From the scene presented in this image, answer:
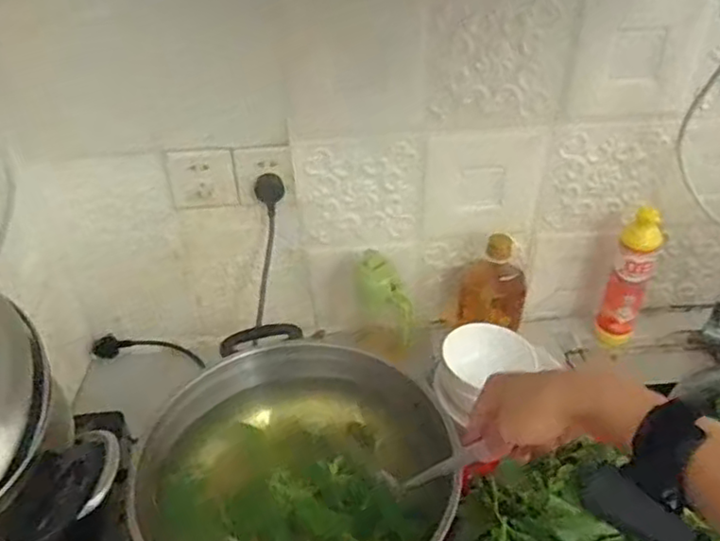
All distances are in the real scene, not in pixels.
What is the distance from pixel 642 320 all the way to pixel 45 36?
41.37 inches

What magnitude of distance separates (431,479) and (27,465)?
1.204ft

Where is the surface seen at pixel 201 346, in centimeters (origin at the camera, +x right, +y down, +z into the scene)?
(-26.5, 12.7, 107.7)

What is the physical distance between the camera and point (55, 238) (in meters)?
0.89

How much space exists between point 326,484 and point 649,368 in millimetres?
597

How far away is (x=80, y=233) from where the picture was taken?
0.89 m

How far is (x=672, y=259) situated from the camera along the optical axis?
1.11 meters

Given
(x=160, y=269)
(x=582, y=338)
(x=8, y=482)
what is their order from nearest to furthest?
(x=8, y=482), (x=160, y=269), (x=582, y=338)

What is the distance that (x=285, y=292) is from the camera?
1.01 metres

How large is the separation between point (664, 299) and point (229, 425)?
82.0 cm

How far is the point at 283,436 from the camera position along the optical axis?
750 mm

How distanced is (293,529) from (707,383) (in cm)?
72.6

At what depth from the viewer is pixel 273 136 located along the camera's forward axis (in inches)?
33.61

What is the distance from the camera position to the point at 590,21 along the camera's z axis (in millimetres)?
796

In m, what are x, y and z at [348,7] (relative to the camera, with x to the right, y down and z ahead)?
(-0.014, -0.309, 0.756)

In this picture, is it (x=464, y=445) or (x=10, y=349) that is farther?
(x=464, y=445)

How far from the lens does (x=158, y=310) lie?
1026mm

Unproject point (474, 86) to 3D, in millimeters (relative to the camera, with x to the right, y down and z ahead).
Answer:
(149, -239, 837)

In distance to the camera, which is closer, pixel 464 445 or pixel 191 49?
pixel 464 445

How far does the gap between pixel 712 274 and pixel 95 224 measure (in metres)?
1.00

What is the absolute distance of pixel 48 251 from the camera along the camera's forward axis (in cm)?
89.9

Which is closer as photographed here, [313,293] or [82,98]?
[82,98]

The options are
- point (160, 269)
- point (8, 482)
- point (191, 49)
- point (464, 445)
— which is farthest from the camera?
point (160, 269)
